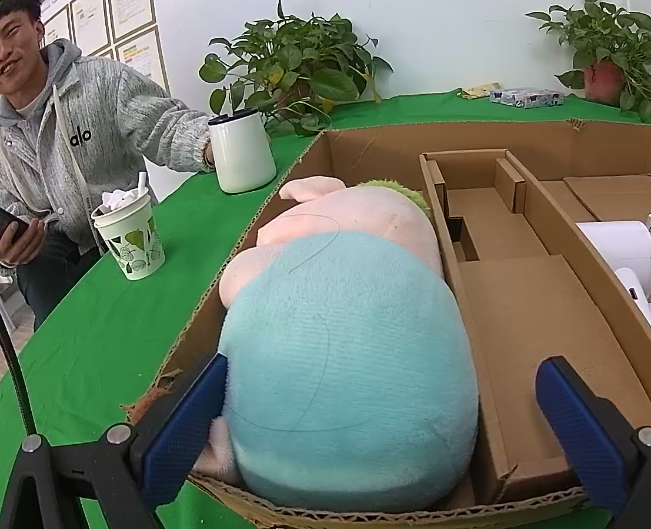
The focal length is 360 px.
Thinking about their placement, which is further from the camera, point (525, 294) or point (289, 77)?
point (289, 77)

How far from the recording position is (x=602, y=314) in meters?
0.129

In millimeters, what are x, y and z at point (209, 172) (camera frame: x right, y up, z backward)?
(-211, 161, -613)

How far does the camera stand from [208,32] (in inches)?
37.95

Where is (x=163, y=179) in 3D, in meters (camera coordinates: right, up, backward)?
(-0.628, 0.313, -1.260)

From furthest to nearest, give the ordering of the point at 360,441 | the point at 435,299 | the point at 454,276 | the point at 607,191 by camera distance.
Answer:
1. the point at 607,191
2. the point at 454,276
3. the point at 435,299
4. the point at 360,441

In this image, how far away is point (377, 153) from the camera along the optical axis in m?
0.355

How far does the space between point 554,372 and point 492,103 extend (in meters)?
0.870

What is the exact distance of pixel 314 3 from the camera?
0.874m

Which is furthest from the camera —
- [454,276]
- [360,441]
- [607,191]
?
[607,191]

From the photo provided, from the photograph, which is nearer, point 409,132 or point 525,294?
point 525,294

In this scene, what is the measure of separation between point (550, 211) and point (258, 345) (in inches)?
7.35

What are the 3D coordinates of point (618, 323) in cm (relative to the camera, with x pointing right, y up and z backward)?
(12.4, -2.7, -11.7)

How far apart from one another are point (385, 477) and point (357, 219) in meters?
0.101

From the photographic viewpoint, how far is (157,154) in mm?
697

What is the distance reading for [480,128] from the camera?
325 mm

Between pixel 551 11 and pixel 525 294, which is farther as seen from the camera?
pixel 551 11

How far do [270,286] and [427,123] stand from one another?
29.0 cm

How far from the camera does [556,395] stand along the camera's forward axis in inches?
3.34

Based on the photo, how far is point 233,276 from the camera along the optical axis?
13.7 centimetres

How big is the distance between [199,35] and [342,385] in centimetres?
125.7

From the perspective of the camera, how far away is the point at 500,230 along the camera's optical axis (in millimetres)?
220
